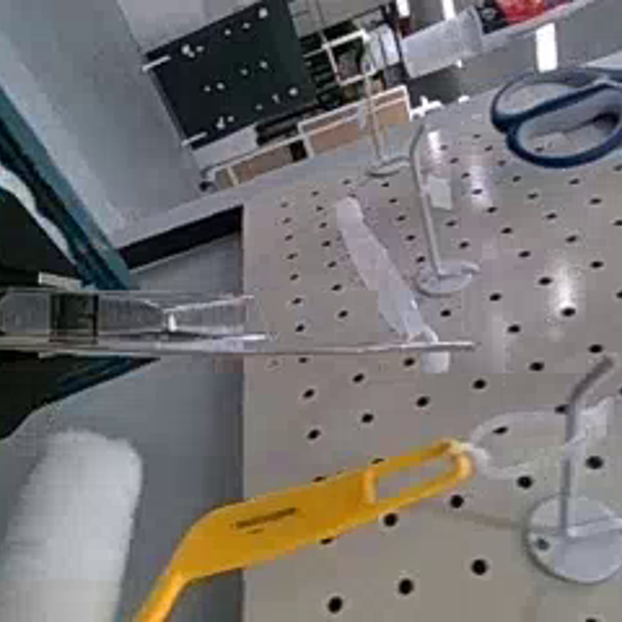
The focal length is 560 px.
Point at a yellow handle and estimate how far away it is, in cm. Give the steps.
Location: (276, 532)
Endpoints: (157, 580), (461, 441)
Size in the image = √((461 − 157)² + (580 − 441)²) = 334 px
Actual size ≈ 10.3 cm
Distance = focal length × actual size ÷ size in the image = 560 × 10.3 ÷ 334 = 17.3 cm
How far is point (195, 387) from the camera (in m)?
0.395
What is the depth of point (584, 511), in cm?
21.3
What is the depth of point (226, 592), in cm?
27.0
